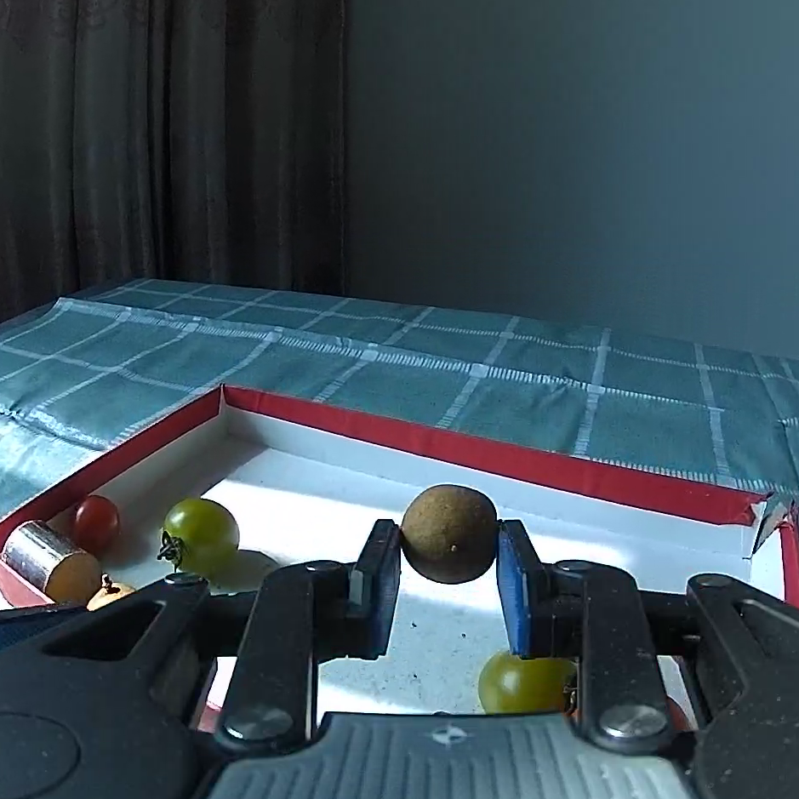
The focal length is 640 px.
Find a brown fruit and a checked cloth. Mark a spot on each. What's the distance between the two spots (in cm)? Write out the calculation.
Brown fruit: at (450, 533), depth ≈ 13.1 cm
Checked cloth: at (624, 396), depth ≈ 45.8 cm
Difference across the image ≈ 13.3 cm
Depth difference = 45.8 − 13.1 = 32.7 cm
Distance = √(difference across the image² + depth difference²) = √(13.3² + 32.7²) = 35.3 cm
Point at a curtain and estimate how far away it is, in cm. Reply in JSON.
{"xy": [131, 72], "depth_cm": 80.4}
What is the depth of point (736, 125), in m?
0.91
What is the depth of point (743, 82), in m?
0.88
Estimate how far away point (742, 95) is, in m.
0.88
